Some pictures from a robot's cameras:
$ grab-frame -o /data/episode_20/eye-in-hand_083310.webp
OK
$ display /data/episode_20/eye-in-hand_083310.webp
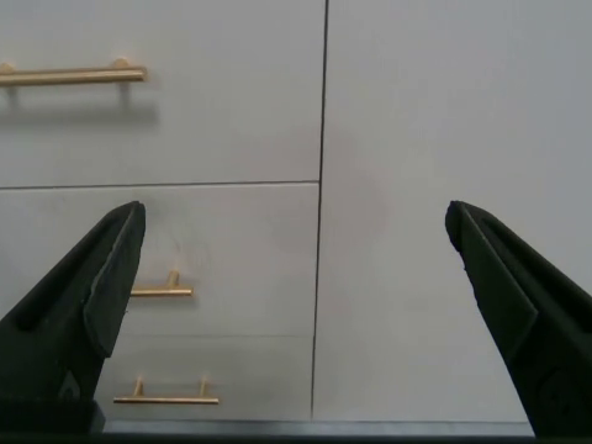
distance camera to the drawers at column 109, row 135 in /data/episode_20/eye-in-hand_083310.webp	0.343m
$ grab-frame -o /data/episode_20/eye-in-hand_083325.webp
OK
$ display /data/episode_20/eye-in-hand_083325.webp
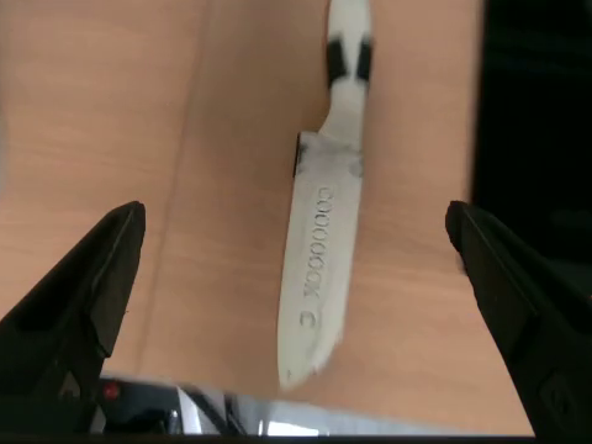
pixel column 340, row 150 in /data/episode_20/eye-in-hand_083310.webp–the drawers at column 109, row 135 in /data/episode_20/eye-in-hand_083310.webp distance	0.205m
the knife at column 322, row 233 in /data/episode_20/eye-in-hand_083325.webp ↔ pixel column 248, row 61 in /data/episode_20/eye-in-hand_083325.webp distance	0.146m
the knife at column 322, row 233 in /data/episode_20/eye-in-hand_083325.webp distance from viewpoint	0.273m
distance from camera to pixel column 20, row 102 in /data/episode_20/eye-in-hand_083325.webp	0.287m
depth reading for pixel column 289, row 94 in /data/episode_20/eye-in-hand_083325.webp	0.303m
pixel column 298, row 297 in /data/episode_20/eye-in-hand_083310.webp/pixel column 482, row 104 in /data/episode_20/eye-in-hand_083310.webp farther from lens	pixel column 298, row 297 in /data/episode_20/eye-in-hand_083310.webp
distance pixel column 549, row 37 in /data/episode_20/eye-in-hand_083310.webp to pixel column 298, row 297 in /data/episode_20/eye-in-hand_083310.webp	0.346m
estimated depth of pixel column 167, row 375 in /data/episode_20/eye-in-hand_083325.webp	0.265m
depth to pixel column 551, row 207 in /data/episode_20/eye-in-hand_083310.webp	0.421m
